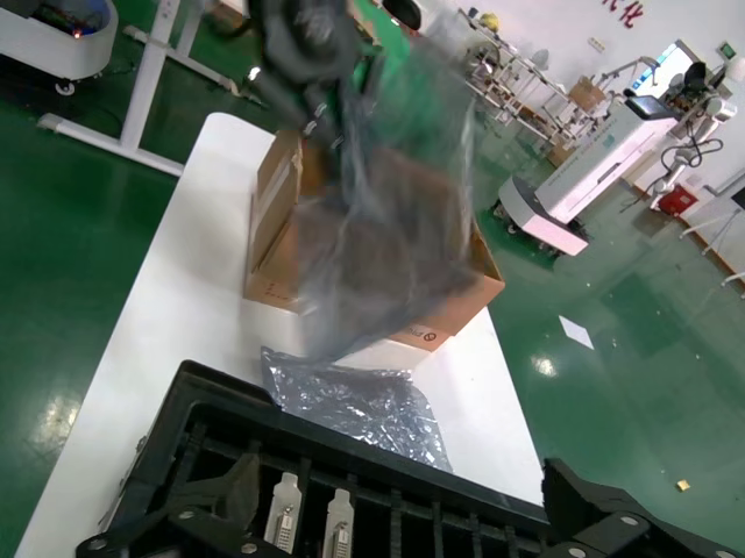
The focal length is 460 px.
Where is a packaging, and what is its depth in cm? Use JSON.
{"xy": [588, 95], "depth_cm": 549.5}
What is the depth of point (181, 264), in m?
0.561
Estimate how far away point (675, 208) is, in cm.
762.1
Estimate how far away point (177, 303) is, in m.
0.519
